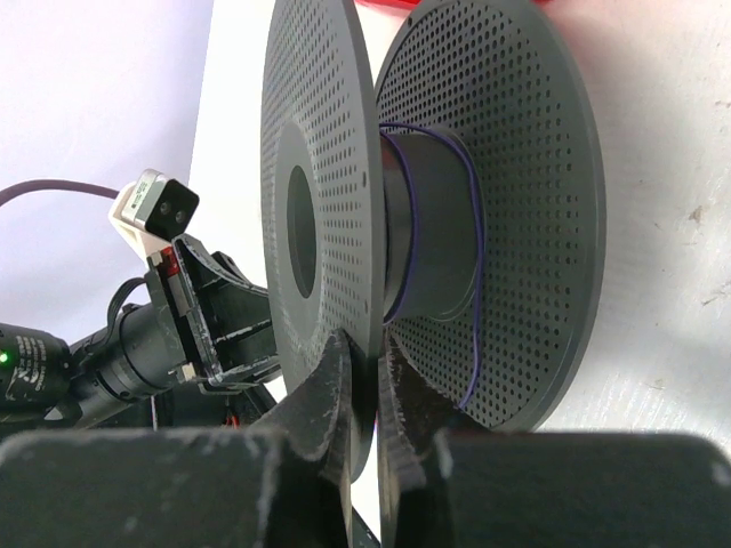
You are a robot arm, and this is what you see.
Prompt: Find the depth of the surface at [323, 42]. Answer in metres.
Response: Around 0.134 m.

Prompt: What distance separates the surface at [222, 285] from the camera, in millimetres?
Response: Around 312 mm.

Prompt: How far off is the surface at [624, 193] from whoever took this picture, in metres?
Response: Around 0.186 m.

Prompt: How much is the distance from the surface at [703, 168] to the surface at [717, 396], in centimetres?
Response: Around 7.6 cm.

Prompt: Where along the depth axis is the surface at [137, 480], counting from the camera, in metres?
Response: Around 0.031 m.

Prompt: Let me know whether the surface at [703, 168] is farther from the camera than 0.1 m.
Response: Yes.

